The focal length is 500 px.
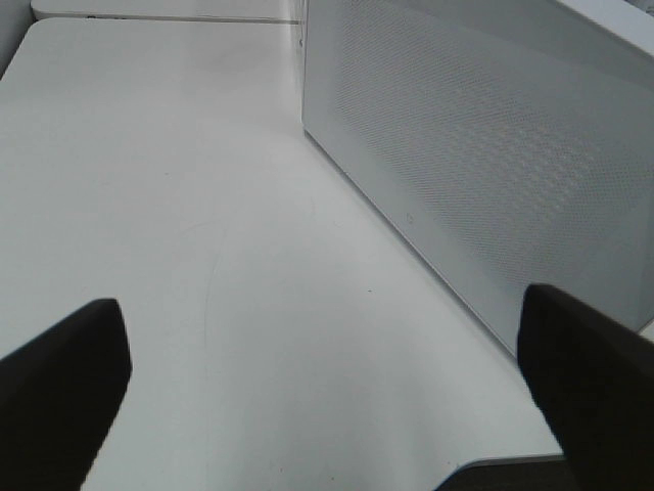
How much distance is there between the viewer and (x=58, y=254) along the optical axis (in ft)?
1.39

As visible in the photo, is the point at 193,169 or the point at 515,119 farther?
the point at 193,169

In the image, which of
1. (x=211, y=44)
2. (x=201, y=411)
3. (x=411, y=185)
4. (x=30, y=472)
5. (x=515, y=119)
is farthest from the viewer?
(x=211, y=44)

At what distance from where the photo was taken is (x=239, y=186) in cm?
48.7

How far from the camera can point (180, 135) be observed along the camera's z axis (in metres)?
0.53

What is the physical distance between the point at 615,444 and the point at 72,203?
1.533ft

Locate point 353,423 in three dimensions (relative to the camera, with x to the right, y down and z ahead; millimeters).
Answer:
(19, 138, 349)

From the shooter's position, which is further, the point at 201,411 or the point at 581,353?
the point at 201,411

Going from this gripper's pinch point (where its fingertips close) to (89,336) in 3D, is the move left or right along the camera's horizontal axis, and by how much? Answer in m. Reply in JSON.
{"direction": "left", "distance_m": 0.047}

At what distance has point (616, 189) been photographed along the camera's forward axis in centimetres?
26.0

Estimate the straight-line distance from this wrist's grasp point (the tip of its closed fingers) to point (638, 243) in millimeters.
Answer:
215

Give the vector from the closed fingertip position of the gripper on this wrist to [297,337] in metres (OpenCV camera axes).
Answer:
(-0.021, 0.056, 0.267)

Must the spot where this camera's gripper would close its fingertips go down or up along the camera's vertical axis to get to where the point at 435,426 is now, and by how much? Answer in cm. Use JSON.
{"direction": "down", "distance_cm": 10.9}

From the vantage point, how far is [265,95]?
1.922ft

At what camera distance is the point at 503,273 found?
35.9 centimetres

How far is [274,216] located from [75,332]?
0.37 metres

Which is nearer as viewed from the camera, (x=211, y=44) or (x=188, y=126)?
(x=188, y=126)

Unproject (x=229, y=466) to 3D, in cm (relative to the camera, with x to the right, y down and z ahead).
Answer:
(-6.1, 15.6, 32.5)

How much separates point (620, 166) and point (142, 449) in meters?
0.33

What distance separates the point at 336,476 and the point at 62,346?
0.911 ft

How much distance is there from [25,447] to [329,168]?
44.6cm

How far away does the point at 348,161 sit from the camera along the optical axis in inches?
19.19

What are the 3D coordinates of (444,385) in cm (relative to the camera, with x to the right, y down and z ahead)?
(8.7, 11.9, 37.2)

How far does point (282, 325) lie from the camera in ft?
1.29

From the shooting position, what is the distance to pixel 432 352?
0.39m

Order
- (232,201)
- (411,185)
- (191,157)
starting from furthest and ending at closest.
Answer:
(191,157) → (232,201) → (411,185)

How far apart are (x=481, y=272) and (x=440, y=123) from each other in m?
0.12
